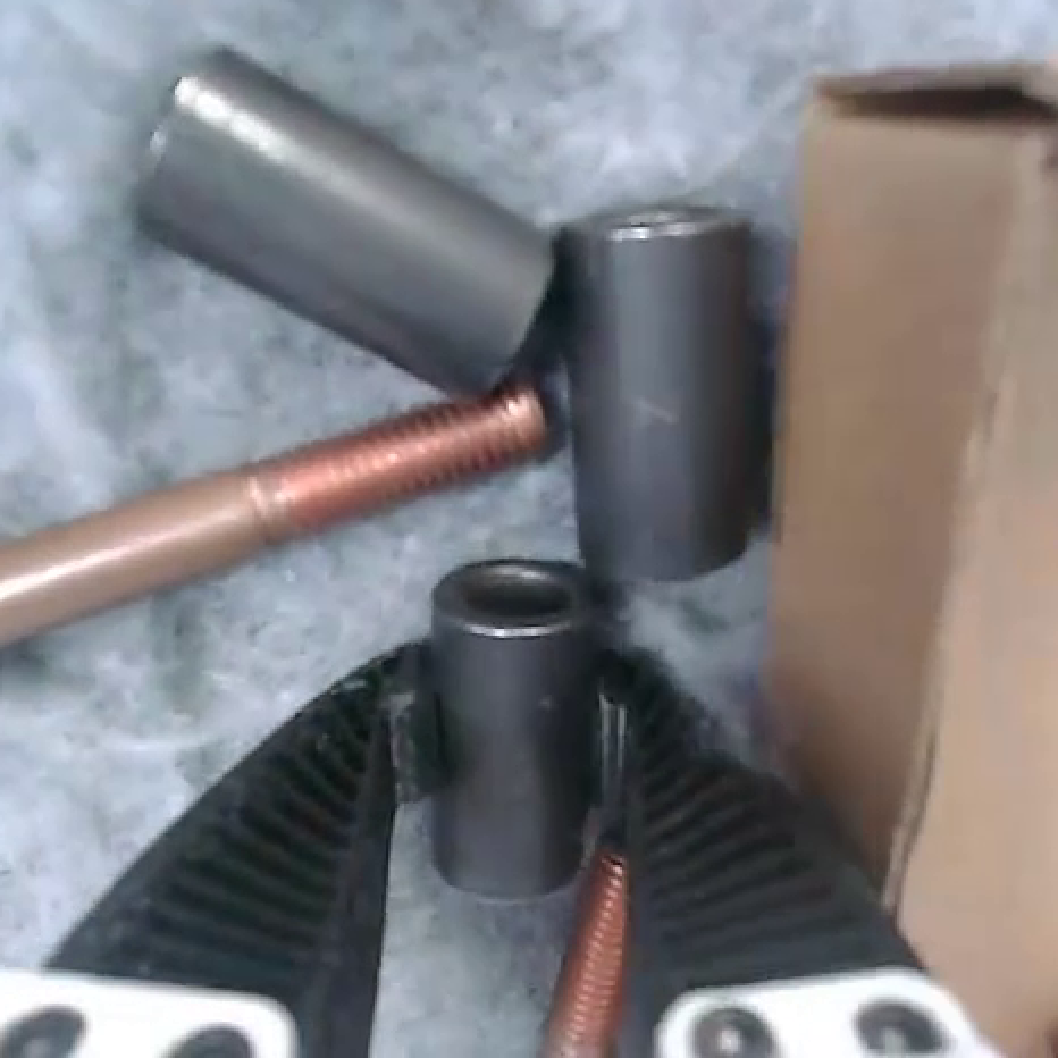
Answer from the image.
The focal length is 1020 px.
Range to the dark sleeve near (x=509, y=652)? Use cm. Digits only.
10.5
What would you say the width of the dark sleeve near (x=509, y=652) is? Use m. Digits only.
0.017
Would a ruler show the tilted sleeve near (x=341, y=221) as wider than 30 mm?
No.
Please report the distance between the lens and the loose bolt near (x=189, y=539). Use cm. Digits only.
11.2
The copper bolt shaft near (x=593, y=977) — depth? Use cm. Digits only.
13.2
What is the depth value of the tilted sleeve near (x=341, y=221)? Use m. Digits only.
0.098
